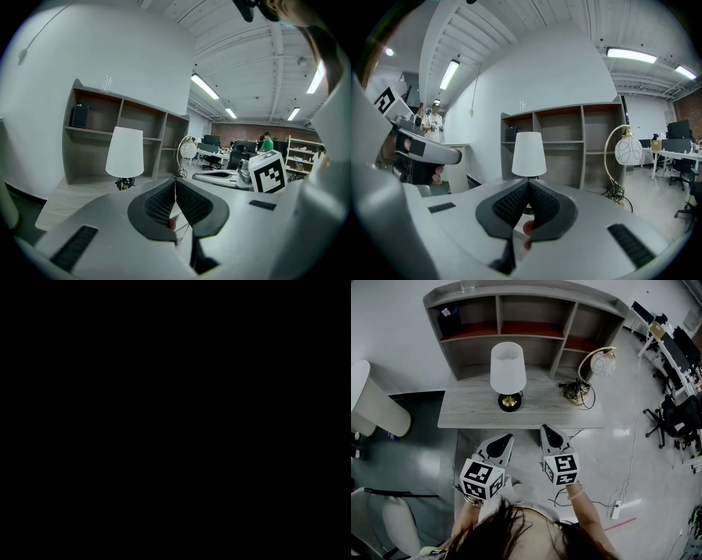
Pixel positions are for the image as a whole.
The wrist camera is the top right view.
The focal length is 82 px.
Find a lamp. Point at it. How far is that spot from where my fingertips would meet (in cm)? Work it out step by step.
Where the fingertips would meet: pixel (522, 178), depth ~ 10.7 cm
Lamp: pixel (529, 155), depth ~ 30.9 cm
Forward = object depth - fingertip depth = 30.9 - 10.7 = 20.2 cm
Right of the fingertips ~ 1.1 cm
Down from the fingertips ~ 0.8 cm
Straight-line distance = sqrt(forward**2 + right**2 + down**2) = sqrt(20.2**2 + 1.1**2 + 0.8**2) = 20.2 cm
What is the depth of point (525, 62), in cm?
76.3
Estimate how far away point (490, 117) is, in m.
1.012
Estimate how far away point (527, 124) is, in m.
0.718
